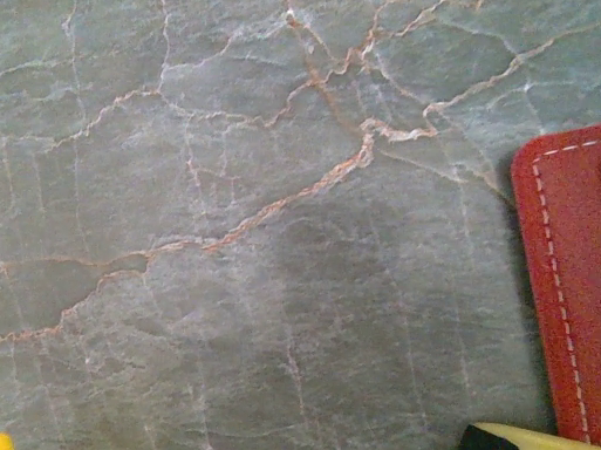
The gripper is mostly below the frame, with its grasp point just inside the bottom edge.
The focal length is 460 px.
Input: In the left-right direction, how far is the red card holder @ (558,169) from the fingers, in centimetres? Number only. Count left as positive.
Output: -6.0
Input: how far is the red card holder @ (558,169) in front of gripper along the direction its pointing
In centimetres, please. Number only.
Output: 1.8
